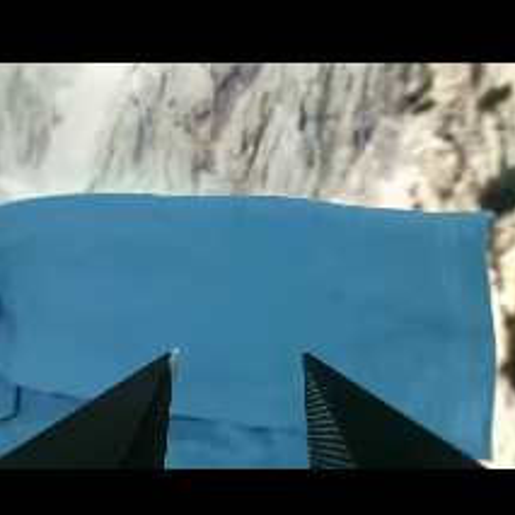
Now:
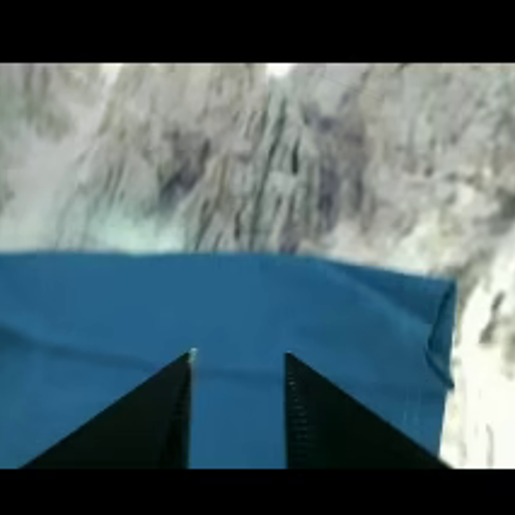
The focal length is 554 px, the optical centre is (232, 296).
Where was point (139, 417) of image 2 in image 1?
on the gripper
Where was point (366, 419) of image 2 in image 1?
on the gripper
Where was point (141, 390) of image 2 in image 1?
on the gripper
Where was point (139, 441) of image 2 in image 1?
on the gripper
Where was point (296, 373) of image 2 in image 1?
on the gripper
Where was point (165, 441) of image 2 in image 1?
on the gripper
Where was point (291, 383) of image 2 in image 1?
on the gripper
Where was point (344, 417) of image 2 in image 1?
on the gripper
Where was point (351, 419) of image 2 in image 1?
on the gripper
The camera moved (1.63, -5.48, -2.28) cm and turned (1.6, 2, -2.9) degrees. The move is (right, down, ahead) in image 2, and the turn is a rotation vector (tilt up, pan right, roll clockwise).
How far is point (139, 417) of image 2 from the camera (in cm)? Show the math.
Match in image 1: it moves with the camera, so can't triangulate
Depth ≈ 14.2 cm
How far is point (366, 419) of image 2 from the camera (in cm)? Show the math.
Match in image 1: it moves with the camera, so can't triangulate
Depth ≈ 14.3 cm
